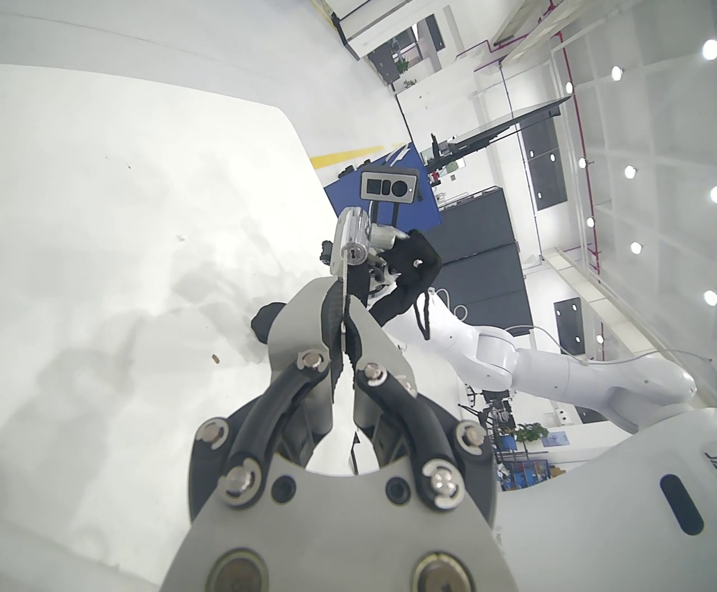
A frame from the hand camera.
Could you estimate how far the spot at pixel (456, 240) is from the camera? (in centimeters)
Approx. 395.5 cm
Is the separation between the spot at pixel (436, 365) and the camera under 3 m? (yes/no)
No
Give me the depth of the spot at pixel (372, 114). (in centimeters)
Approx. 444.9 cm
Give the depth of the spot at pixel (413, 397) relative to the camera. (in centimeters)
Approx. 8.0 cm
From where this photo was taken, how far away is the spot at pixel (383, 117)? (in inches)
Approx. 192.3 in
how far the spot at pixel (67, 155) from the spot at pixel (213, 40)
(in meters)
Approx. 1.951 m
